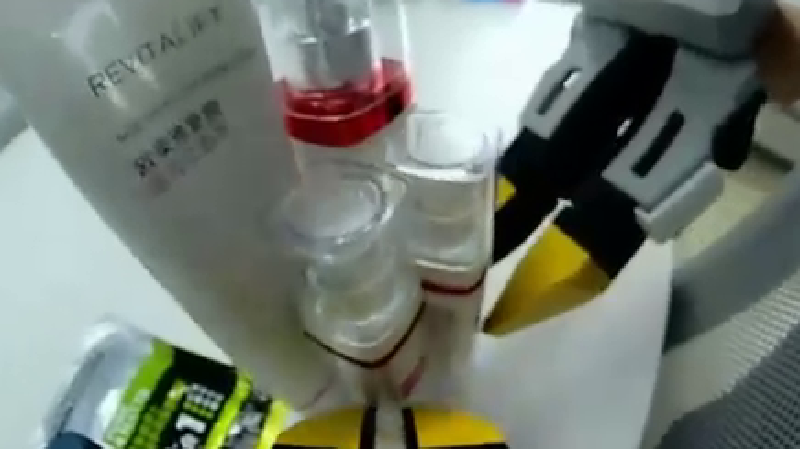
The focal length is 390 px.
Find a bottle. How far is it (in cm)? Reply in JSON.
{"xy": [360, 306], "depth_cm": 9.0}
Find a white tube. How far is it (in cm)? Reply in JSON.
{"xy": [123, 41], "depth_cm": 5.0}
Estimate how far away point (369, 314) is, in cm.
9.1
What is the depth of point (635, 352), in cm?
16.0
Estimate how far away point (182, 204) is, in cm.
6.9
